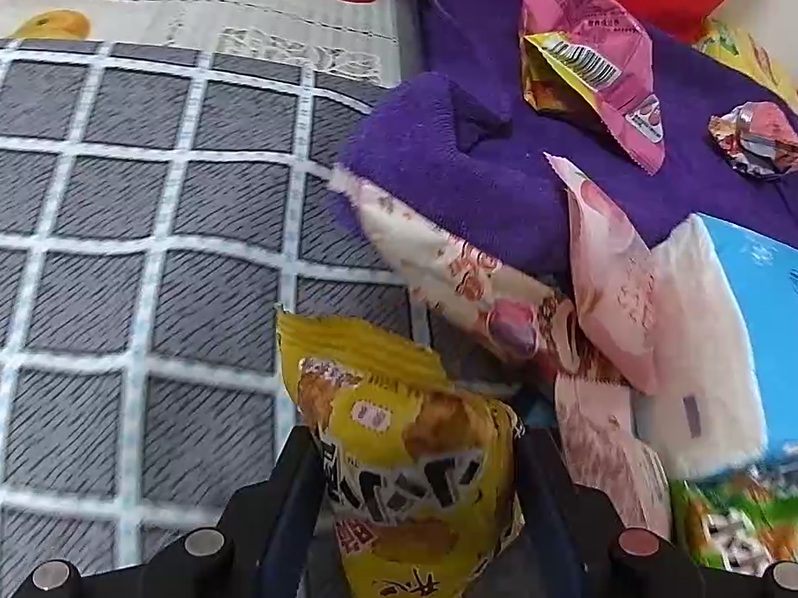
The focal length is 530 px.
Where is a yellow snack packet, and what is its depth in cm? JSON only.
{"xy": [416, 453], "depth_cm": 9.4}
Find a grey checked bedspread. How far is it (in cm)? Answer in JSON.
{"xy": [17, 273], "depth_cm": 12.8}
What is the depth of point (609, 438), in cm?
14.0
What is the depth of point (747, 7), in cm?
39.7
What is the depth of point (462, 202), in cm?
16.5
